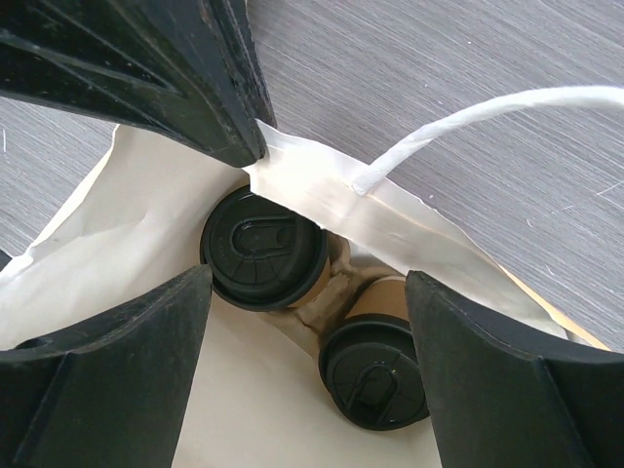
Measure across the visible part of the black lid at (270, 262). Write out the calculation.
Real size: about 7.7 cm
Endpoints: (205, 226), (313, 285)
Size in the image = sqrt((313 - 205)^2 + (285 - 226)^2) = 123 px
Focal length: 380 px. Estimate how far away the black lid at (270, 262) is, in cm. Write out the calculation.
Distance from the camera = focal length * real size / size in the image = 380 * 7.7 / 123 = 23.8 cm
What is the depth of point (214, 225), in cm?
23.5
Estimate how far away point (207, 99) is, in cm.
8.7
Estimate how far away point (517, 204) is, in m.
0.36
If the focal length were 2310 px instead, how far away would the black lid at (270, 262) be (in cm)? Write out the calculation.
Distance from the camera = focal length * real size / size in the image = 2310 * 7.7 / 123 = 144.6 cm
